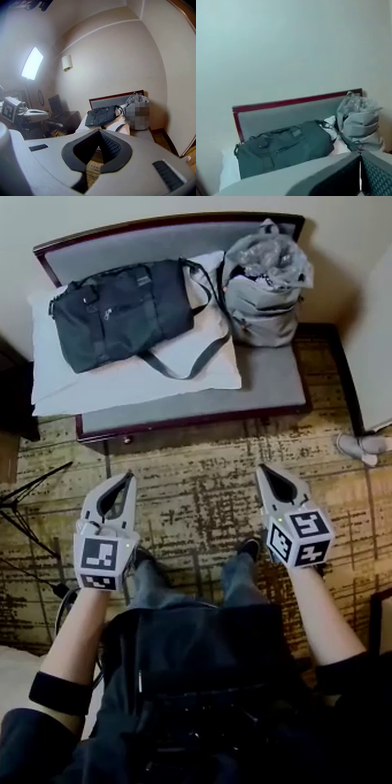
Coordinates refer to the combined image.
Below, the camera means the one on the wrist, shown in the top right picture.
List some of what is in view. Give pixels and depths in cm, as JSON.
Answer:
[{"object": "point", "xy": [360, 160], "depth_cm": 9.3}]

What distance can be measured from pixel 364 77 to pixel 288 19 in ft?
2.364

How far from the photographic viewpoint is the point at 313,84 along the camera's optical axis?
0.920m

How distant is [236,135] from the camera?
884mm

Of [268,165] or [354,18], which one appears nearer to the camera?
[268,165]

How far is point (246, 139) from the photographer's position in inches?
34.35

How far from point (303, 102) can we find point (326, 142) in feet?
1.114

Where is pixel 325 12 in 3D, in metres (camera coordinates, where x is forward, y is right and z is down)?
(0.852, 0.176, -0.607)

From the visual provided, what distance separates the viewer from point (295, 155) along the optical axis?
65.5 cm

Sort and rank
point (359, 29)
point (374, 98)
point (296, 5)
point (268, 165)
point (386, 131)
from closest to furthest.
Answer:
point (268, 165), point (296, 5), point (359, 29), point (374, 98), point (386, 131)

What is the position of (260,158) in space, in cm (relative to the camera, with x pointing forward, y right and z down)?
(67.4, -17.3, 27.8)

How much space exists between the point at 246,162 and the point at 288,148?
21.2 centimetres

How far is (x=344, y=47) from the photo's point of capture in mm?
917

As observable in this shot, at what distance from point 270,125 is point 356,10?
3.458 feet

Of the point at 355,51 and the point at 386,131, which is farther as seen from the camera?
the point at 386,131

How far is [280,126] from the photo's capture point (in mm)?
879

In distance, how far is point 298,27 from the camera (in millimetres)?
847

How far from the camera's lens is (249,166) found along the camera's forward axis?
0.641 m
